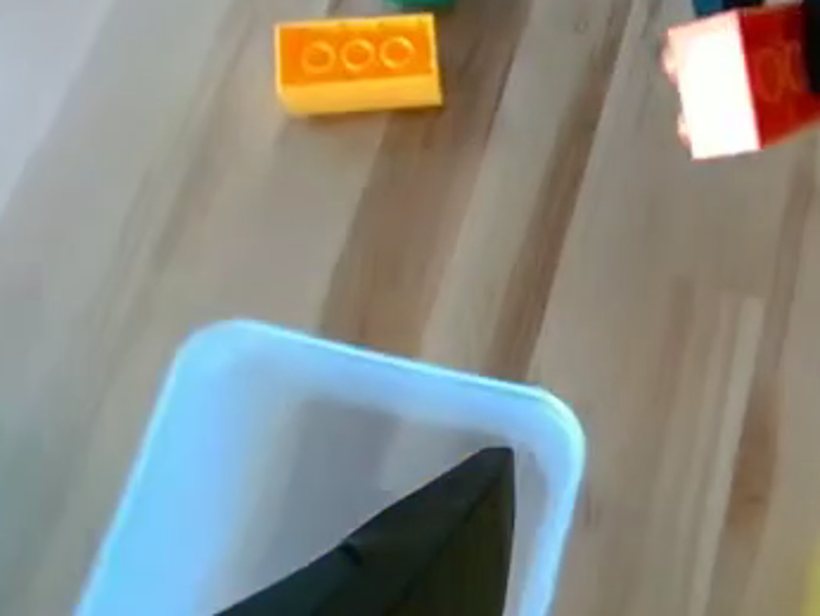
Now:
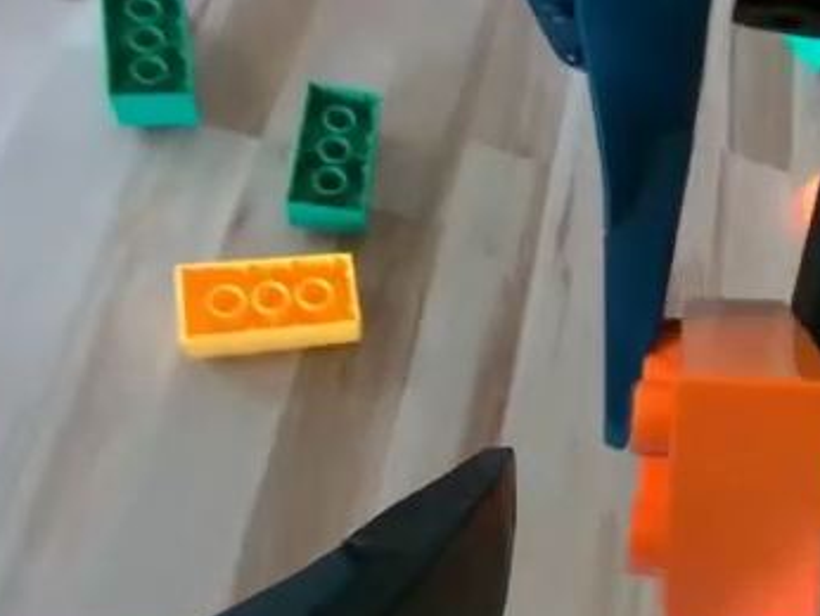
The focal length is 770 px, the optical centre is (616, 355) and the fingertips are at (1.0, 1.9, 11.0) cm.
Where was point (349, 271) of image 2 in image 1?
[430, 31]
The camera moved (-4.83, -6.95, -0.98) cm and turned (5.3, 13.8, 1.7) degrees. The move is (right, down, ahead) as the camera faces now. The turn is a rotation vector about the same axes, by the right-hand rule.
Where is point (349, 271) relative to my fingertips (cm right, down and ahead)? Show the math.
Same point in image 1: (430, 31)
Lens distortion: small
Corrected for the turn = (430, 31) rotated by (-5.3, -13.8, -1.7) degrees = (219, 95)
Shift in y = 95 - 271 = -176 px
Pixels from centre = 95 - 355 = -260 px
Depth = (focal length * move down - pixels from centre * move ahead) / shift = (770 * (-6.95) - (-260) * (-0.98)) / (-176) = (-5351.5 - 254.8) / (-176) = -5606.3 / (-176) = 31.9 cm
Right of the camera = (x - centre x) * depth / focal length = (349 - 616) * 31.9 / 770 = -11.1 cm
Down from the camera = (y - centre y) * depth / focal length = (271 - 355) * 31.9 / 770 = -3.5 cm
Offset = (right, down, depth) - fingertips = (-11.1, -3.5, 31.9) - (1.0, 1.9, 11.0) = (-12.1, -5.4, 20.9) cm
Would the fingertips close on that exact spot? no
